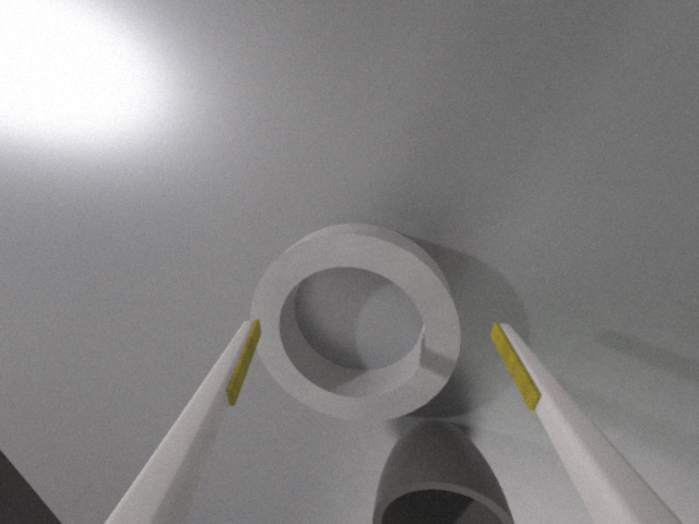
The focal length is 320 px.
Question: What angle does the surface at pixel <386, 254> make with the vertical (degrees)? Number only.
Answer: 90

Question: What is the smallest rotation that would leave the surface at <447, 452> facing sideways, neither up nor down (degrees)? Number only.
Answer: 9

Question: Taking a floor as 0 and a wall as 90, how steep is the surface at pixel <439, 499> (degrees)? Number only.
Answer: 70

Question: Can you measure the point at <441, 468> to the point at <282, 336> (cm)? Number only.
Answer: 10

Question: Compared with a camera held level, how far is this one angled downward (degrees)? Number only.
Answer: 69

